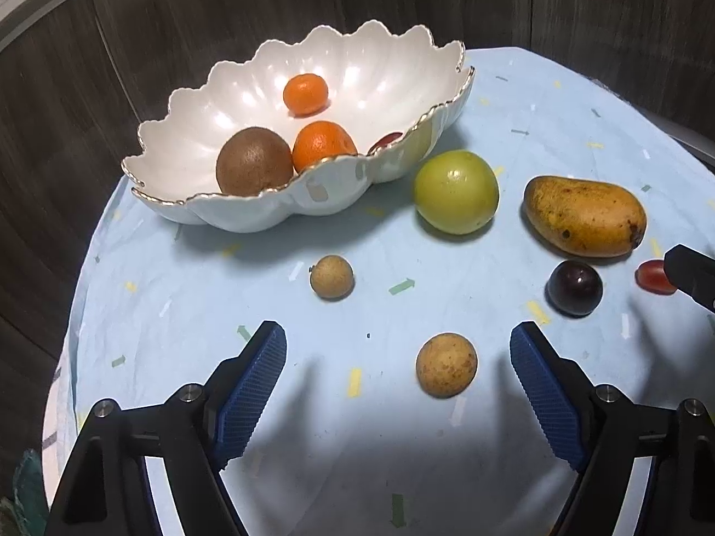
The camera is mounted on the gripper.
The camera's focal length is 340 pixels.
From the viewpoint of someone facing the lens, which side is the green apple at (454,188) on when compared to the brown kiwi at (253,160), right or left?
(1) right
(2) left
2
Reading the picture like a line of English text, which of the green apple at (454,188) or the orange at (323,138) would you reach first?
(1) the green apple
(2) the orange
2
